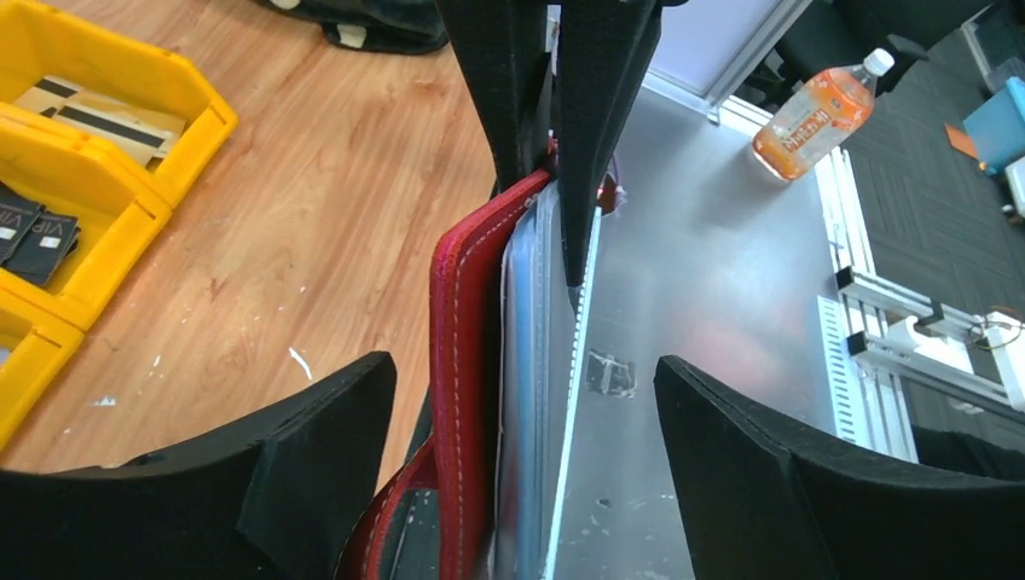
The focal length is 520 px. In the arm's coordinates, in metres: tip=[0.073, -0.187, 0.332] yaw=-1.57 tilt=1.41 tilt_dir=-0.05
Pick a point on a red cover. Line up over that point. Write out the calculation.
Red cover: pixel (450, 468)
Spot straight below the gripper: (519, 360)
Error right in the image: about -0.024 m
Error up in the image: about -0.040 m
Image right, in the arm's axes = (cos(yaw), sin(yaw)) = (cos(-1.57), sin(-1.57)) = (0.001, -1.000)
Image up, in the arm's axes = (-sin(yaw), cos(yaw)) = (1.000, 0.001)
Move = error right * image right + error up * image up = -0.024 * (0.001, -1.000) + (-0.040) * (1.000, 0.001) = (-0.040, 0.024) m
New position = tip + move = (0.073, -0.187) + (-0.040, 0.024) = (0.033, -0.163) m
Distance to move = sqrt((-0.040)^2 + 0.024^2) = 0.047 m
Lined up before the move (within 0.02 m)? 0.047 >= 0.02, so no
